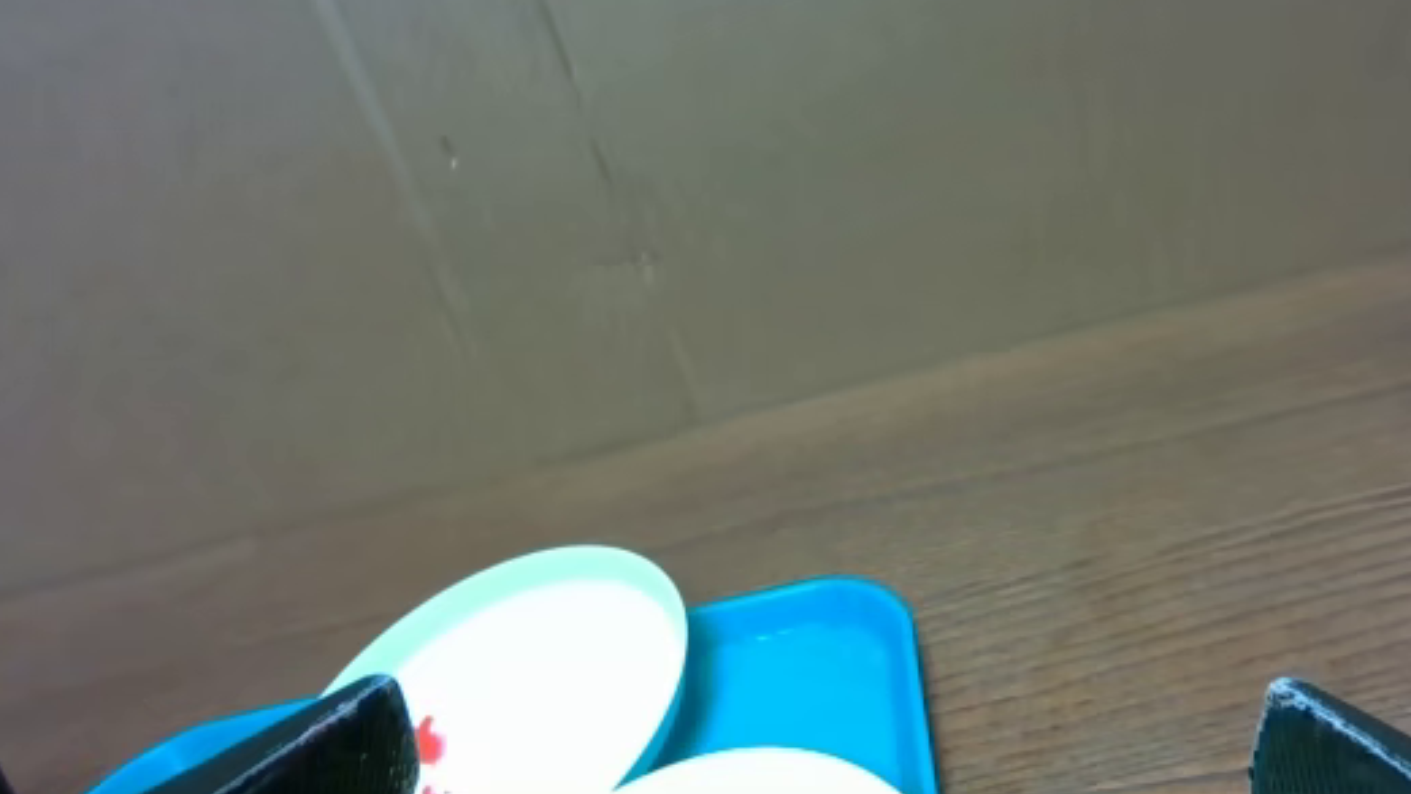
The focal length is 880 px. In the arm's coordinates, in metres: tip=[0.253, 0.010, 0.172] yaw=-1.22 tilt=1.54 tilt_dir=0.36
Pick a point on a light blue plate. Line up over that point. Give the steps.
Light blue plate: pixel (526, 665)
Spot straight below the gripper: below the image
Offset right in the image ≈ -0.205 m
Offset up in the image ≈ 0.250 m
Image right, in the arm's axes = (cos(yaw), sin(yaw)) = (cos(-1.22), sin(-1.22)) = (0.344, -0.939)
Image up, in the arm's axes = (-sin(yaw), cos(yaw)) = (0.939, 0.344)
Move = offset right × image right + offset up × image up = -0.205 × (0.344, -0.939) + 0.250 × (0.939, 0.344) = (0.164, 0.278) m
Target = tip + move = (0.253, 0.010) + (0.164, 0.278) = (0.417, 0.288) m
Length of the move = √(0.164² + 0.278²) = 0.323 m
Already lined up (within 0.02 m)? 0.323 ≥ 0.02, so no
